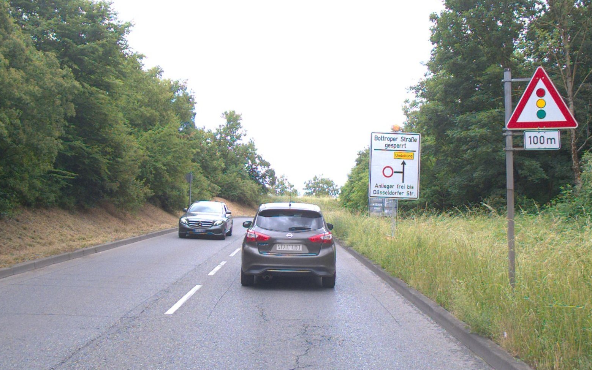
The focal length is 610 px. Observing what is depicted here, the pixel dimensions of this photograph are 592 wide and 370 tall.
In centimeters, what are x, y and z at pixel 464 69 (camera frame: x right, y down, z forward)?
(788, -515, 2881)

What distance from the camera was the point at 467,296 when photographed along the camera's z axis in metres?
7.11

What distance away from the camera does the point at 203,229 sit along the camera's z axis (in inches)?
968

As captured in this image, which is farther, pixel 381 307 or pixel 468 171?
pixel 468 171

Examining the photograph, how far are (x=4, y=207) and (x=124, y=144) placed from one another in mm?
7524

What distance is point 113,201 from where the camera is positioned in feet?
81.8

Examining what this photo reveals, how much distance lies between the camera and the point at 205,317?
8.27 metres

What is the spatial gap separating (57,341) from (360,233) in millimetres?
16122

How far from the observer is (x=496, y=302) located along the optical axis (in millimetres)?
7080

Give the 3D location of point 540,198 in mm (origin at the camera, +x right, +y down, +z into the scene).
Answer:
(11356, 590, 28345)

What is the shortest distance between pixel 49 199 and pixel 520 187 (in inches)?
753

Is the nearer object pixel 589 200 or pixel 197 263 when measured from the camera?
pixel 197 263

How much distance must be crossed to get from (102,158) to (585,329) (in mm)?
20352

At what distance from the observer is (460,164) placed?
30333 mm

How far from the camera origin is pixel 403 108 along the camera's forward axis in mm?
44910

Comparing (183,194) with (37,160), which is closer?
(37,160)

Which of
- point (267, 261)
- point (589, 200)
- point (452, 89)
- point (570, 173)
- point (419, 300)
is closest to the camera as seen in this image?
point (419, 300)

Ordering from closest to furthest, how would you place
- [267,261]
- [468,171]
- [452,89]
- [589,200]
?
[267,261] < [589,200] < [452,89] < [468,171]

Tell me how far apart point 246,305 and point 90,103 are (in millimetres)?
14835

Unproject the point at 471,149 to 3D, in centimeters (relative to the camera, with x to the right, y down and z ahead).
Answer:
(864, -164, 3014)

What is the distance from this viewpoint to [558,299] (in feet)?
18.0

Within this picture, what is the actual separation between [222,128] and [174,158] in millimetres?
45099

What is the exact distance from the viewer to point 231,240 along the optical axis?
2456cm
